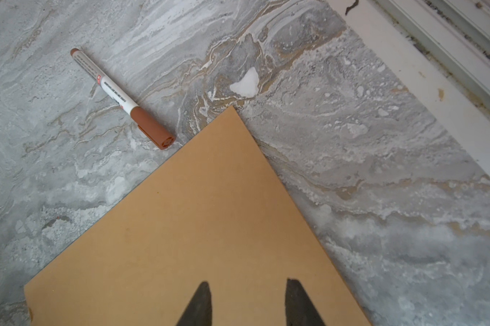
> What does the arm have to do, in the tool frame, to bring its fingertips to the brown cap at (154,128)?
Left: 2.9 inches, up: 1.0 inches and forward: 4.3 inches
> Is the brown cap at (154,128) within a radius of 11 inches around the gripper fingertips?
Yes
